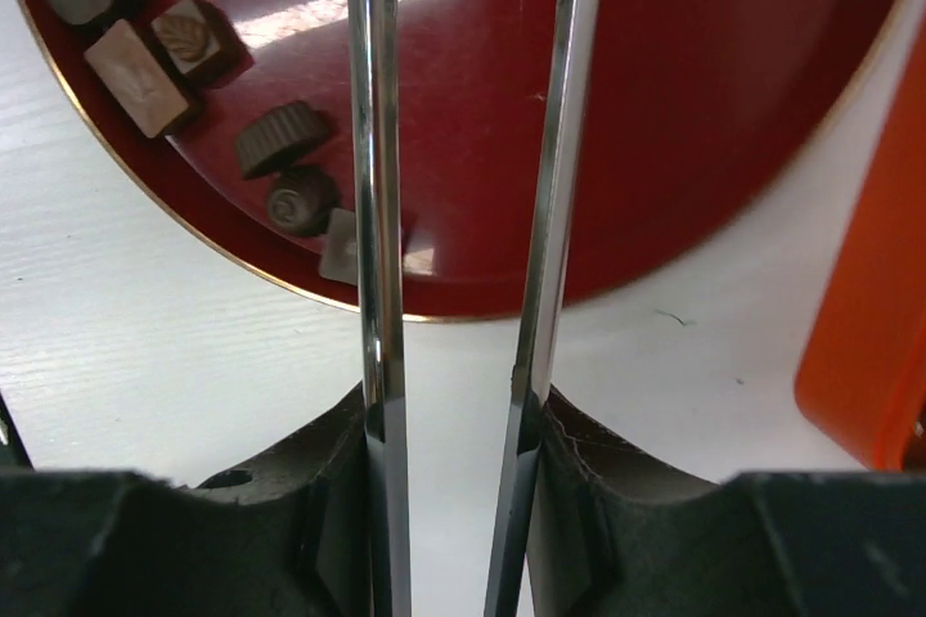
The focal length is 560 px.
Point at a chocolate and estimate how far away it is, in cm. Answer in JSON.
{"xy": [151, 97], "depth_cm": 20.1}
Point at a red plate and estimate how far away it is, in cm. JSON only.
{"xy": [722, 76], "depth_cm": 20.1}
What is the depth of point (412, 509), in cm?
25.9
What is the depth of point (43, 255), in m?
0.24
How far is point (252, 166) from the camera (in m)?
0.20
